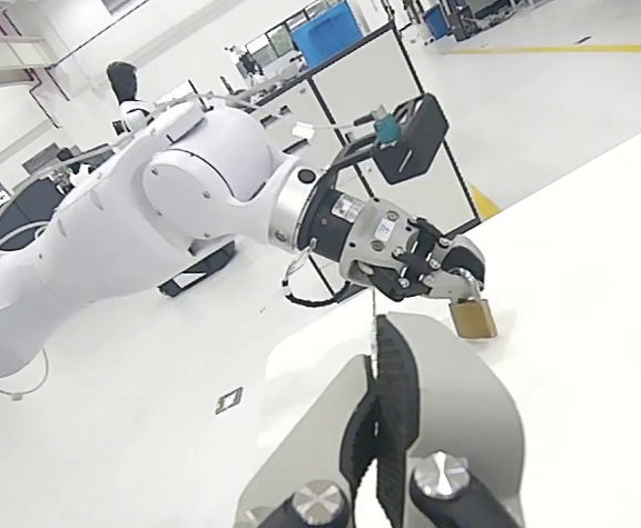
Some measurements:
### Guess how far the surface at x=244, y=192 is from the lens.
44.7 centimeters

### How do the surface at x=20, y=298 and the surface at x=634, y=321 compare, which is closer to the camera?
The surface at x=634, y=321

### What's the camera's distance to the surface at x=581, y=181?
61.6 centimeters

### hey which is further back, the surface at x=454, y=285 or the surface at x=5, y=126
The surface at x=5, y=126

